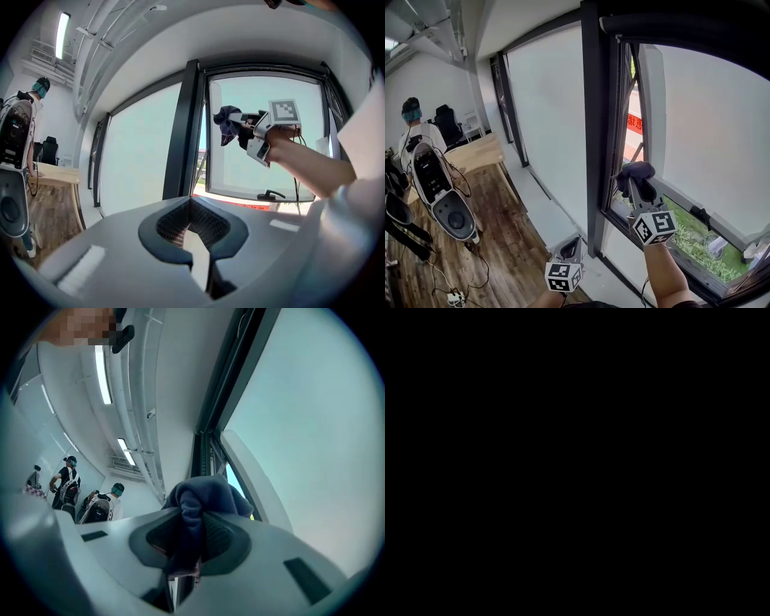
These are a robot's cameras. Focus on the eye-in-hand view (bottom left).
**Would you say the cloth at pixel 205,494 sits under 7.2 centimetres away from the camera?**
no

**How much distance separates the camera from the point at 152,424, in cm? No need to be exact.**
191 centimetres

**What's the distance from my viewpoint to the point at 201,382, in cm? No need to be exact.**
35 centimetres

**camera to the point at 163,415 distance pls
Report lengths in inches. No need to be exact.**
20 inches

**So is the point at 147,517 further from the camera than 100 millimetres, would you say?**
no

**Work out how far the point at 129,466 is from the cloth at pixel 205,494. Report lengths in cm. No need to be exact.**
437 centimetres

